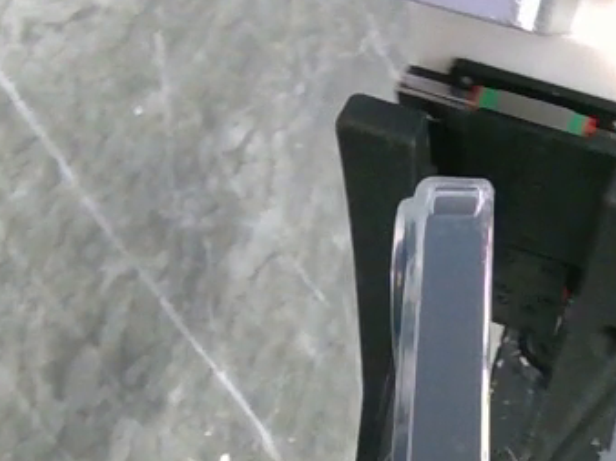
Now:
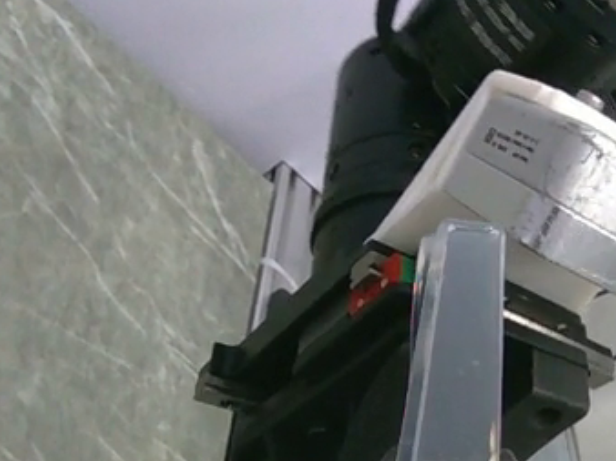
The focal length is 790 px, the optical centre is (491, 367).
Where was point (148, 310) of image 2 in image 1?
hidden
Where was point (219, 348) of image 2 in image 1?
moved
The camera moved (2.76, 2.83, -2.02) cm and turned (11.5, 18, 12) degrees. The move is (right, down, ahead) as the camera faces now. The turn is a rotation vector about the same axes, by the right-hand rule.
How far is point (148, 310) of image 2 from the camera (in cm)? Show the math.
In image 1: hidden, so can't triangulate
Depth by eye ~ 52.8 cm
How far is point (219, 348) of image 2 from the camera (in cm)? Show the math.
In image 1: it moved, so can't triangulate
Depth by eye ~ 22.9 cm
